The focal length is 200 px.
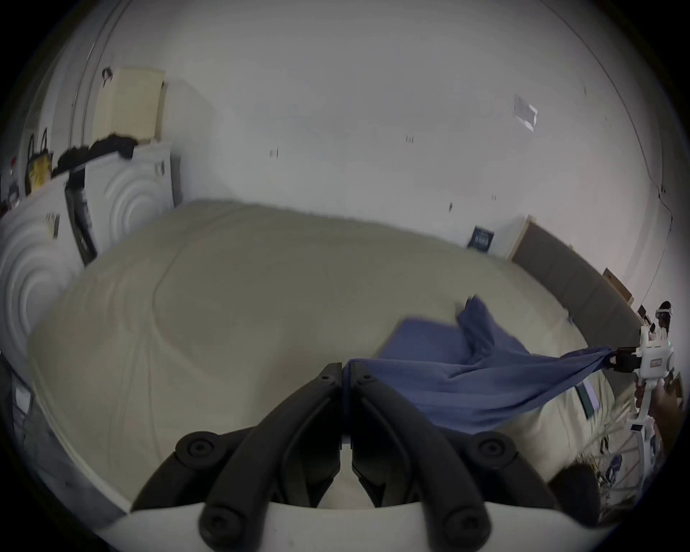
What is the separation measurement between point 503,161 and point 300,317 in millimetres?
1324

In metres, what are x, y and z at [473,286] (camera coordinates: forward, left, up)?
(0.641, -0.460, -0.036)

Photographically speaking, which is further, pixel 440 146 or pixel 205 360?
pixel 440 146

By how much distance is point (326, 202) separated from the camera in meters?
1.018

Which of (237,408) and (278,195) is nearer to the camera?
(237,408)

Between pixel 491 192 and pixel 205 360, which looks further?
pixel 491 192

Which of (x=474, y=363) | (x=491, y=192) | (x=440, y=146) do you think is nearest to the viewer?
(x=474, y=363)

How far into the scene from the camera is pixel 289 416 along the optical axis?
61mm

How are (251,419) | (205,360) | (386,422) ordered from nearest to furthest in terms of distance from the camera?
(386,422)
(251,419)
(205,360)

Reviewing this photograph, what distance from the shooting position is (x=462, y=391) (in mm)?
299

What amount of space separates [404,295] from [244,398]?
0.431 m

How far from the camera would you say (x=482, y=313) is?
43.8 cm

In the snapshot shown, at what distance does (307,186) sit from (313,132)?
0.280 metres

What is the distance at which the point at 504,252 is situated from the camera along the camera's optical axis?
1.156m

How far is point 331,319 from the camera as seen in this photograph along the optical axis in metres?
0.406

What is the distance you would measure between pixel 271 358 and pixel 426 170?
3.469 ft

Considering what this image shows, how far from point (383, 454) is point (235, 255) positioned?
1.875 feet

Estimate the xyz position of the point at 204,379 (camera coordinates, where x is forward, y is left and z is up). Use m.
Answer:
(0.240, 0.218, -0.159)

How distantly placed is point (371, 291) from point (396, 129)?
0.822m

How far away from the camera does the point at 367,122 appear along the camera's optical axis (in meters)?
0.785

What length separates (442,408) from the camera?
269 millimetres

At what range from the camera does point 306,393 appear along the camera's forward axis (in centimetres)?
7.7

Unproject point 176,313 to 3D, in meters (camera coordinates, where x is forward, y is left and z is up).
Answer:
(0.318, 0.340, -0.074)
